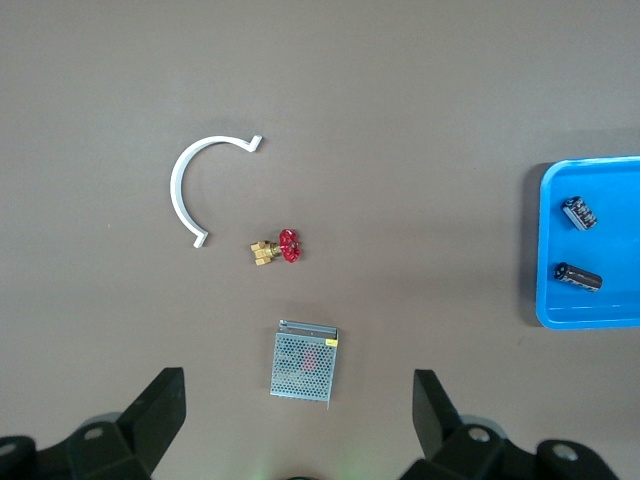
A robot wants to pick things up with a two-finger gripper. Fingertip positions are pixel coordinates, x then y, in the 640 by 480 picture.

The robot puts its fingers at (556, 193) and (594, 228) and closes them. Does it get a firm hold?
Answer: Yes

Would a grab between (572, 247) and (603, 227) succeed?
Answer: No

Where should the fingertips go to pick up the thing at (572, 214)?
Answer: [[556, 225], [591, 202]]

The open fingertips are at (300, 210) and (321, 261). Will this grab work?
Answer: No

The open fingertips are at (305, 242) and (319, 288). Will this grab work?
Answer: No

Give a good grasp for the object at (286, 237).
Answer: [[277, 246], [303, 241]]

